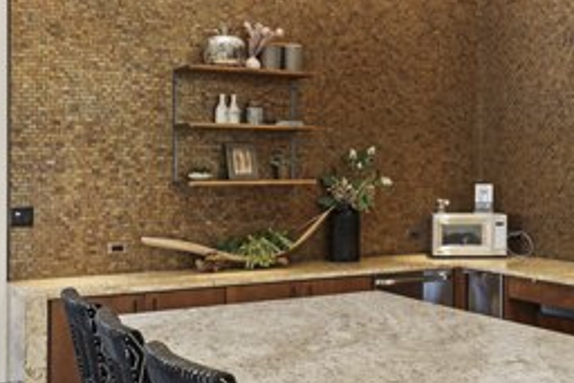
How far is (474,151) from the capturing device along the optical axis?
6.24 m

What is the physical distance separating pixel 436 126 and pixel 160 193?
1983mm

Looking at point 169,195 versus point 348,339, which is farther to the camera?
point 169,195

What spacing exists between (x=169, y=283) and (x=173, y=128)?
1025mm

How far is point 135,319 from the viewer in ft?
10.8

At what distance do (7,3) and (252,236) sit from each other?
6.11 ft

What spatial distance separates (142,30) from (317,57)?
3.75 ft

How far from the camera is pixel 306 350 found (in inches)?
105

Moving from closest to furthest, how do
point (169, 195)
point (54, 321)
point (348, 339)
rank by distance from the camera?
1. point (348, 339)
2. point (54, 321)
3. point (169, 195)

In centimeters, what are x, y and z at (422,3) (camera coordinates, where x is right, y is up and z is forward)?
(92, 128, 604)

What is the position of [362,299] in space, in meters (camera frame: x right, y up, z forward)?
(0.31, -0.44, 3.68)

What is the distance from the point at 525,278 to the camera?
15.9ft

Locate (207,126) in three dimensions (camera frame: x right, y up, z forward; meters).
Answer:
(-0.44, 0.37, 5.17)

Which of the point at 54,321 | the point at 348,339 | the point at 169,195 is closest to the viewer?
the point at 348,339

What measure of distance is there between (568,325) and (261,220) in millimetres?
1940

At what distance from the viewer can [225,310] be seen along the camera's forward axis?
11.3 feet

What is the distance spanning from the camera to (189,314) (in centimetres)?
335

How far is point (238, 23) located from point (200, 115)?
608 millimetres

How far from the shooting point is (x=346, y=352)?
263cm

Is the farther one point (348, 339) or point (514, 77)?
point (514, 77)

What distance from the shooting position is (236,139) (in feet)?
18.1

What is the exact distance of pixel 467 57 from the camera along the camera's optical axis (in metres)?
6.19
